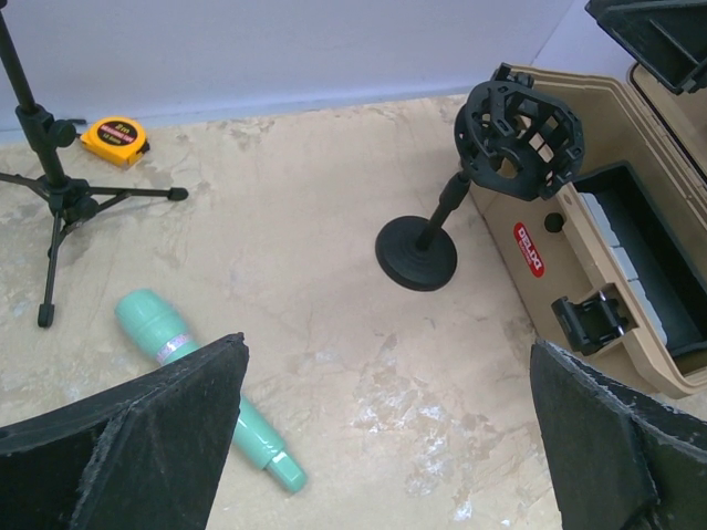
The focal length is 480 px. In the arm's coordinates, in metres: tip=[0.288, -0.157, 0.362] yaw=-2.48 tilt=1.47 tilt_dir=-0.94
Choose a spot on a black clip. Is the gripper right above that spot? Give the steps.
Black clip: at (591, 320)
Going straight down, the gripper lands at: (277, 515)
Error right in the image ~ 0.260 m
Error up in the image ~ 0.163 m
Image right, in the arm's axes = (cos(yaw), sin(yaw)) = (cos(-2.48), sin(-2.48)) = (-0.789, -0.614)
Image up, in the arm's axes = (-sin(yaw), cos(yaw)) = (0.614, -0.789)
Move = error right * image right + error up * image up = 0.260 * (-0.789, -0.614) + 0.163 * (0.614, -0.789) = (-0.105, -0.288) m
Goal = tip + move = (0.288, -0.157) + (-0.105, -0.288) = (0.183, -0.445) m
Length of the move = sqrt((-0.105)**2 + (-0.288)**2) = 0.307 m
Lined up (within 0.02 m)? 0.307 >= 0.02, so no
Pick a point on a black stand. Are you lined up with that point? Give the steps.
Black stand: at (66, 193)
Going straight down, the gripper lands at: (277, 515)
Error right in the image ~ -0.238 m
Error up in the image ~ 0.244 m
Image right, in the arm's axes = (cos(yaw), sin(yaw)) = (cos(-2.48), sin(-2.48)) = (-0.789, -0.614)
Image up, in the arm's axes = (-sin(yaw), cos(yaw)) = (0.614, -0.789)
Move = error right * image right + error up * image up = -0.238 * (-0.789, -0.614) + 0.244 * (0.614, -0.789) = (0.338, -0.046) m
Goal = tip + move = (0.288, -0.157) + (0.338, -0.046) = (0.626, -0.203) m
Length of the move = sqrt(0.338**2 + (-0.046)**2) = 0.341 m
Lined up (within 0.02 m)? 0.341 >= 0.02, so no
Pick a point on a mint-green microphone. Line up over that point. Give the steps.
Mint-green microphone: at (151, 321)
Going straight down, the gripper lands at: (277, 515)
Error right in the image ~ -0.140 m
Error up in the image ~ 0.144 m
Image right, in the arm's axes = (cos(yaw), sin(yaw)) = (cos(-2.48), sin(-2.48)) = (-0.789, -0.614)
Image up, in the arm's axes = (-sin(yaw), cos(yaw)) = (0.614, -0.789)
Move = error right * image right + error up * image up = -0.140 * (-0.789, -0.614) + 0.144 * (0.614, -0.789) = (0.199, -0.028) m
Goal = tip + move = (0.288, -0.157) + (0.199, -0.028) = (0.487, -0.185) m
Length of the move = sqrt(0.199**2 + (-0.028)**2) = 0.201 m
Already lined up (within 0.02 m)? 0.201 >= 0.02, so no
